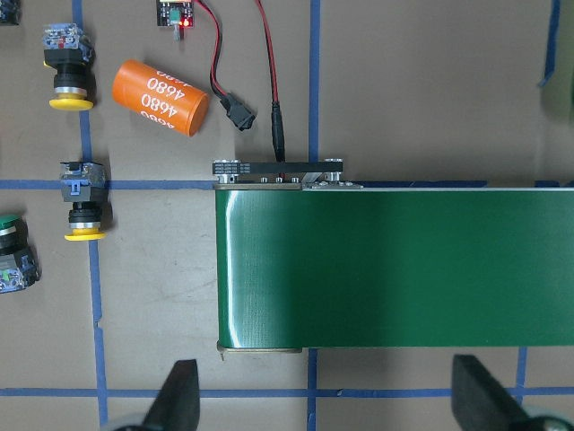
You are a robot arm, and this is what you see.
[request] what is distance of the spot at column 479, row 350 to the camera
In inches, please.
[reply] 18.5
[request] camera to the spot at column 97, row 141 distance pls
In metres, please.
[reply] 0.436
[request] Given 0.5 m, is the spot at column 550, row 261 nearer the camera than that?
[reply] yes
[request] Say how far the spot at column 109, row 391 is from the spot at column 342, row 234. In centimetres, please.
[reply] 32.6
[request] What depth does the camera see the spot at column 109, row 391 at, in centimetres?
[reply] 47.3
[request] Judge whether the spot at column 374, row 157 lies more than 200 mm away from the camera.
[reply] yes
